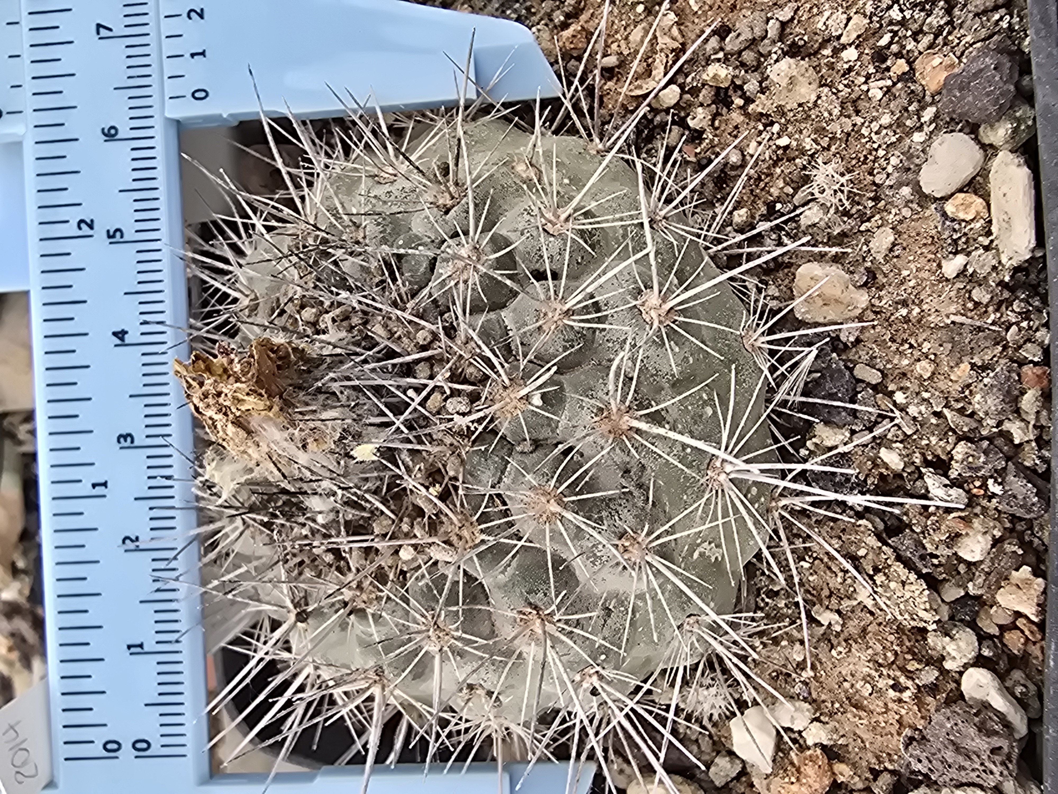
Estimate the camera's range to the white rock at pixel 1013,208. In m, please.
Answer: 0.155
Find the depth of the dark gray rock at pixel 982,85. In m, please.
Answer: 0.155
In this picture, how far from the camera is the cactus? In m, please.
Answer: 0.141
